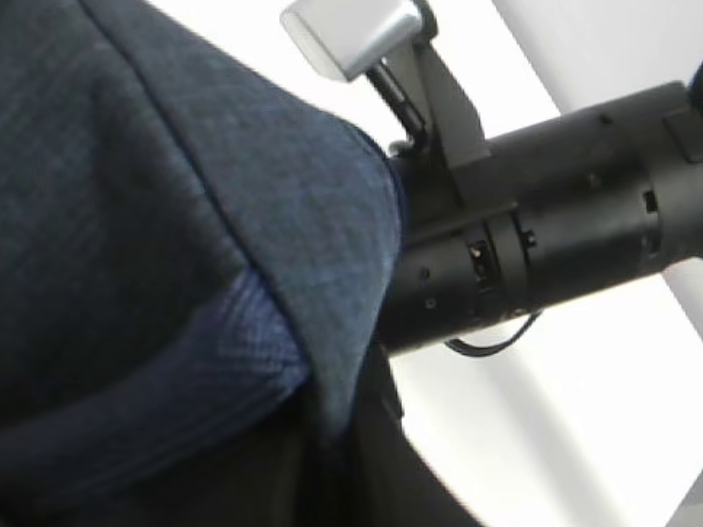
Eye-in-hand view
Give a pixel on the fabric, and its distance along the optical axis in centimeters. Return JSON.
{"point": [63, 233], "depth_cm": 10.4}
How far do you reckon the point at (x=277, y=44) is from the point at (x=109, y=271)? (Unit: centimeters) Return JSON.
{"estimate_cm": 45.8}
